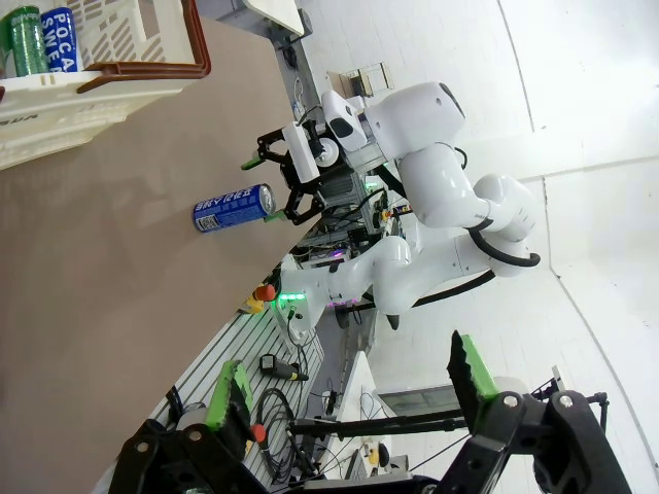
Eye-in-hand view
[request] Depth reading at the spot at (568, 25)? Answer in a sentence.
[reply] Measured from the camera, the spot at (568, 25) is 274.0 cm away.
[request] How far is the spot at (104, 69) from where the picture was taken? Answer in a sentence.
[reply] Seen from the camera, the spot at (104, 69) lies at a depth of 19.9 cm.
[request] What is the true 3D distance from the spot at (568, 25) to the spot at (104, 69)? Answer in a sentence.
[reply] The spot at (104, 69) lies at a distance from the spot at (568, 25) of about 423.5 cm.
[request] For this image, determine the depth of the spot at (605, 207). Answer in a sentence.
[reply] The depth at the spot at (605, 207) is 346.4 cm.
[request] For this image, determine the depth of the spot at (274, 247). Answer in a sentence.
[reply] From the viewpoint of this photo, the spot at (274, 247) is 85.1 cm away.
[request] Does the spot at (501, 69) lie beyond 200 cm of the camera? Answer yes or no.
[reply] yes
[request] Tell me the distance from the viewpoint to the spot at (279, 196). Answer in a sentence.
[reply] Relative to the camera, the spot at (279, 196) sits at a depth of 91.9 cm.
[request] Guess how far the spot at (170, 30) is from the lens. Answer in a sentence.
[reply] By my estimate, the spot at (170, 30) is 30.3 cm from the camera.
